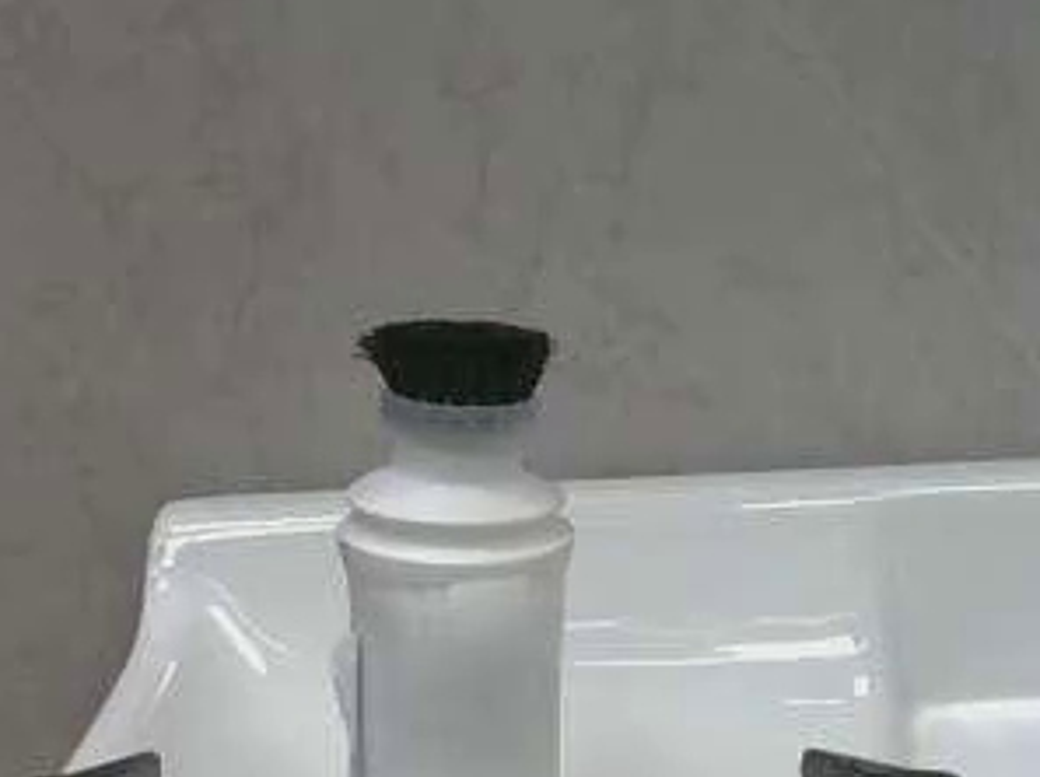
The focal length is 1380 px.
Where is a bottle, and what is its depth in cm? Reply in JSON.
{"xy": [463, 635], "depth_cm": 22.1}
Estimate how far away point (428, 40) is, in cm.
39.9
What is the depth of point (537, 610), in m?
0.225
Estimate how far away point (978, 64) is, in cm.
39.4
